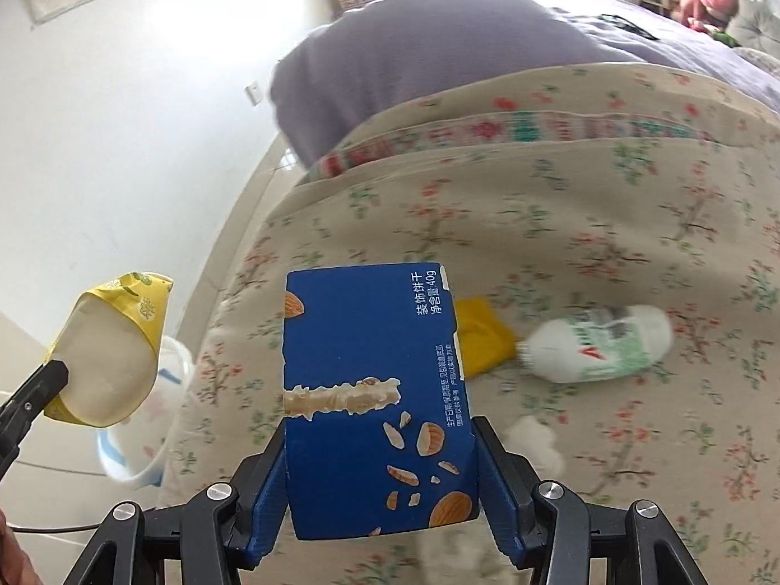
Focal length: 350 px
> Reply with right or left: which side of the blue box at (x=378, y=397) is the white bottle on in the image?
right
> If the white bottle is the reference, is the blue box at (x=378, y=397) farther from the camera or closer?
closer
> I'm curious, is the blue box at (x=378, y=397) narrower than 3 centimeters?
no
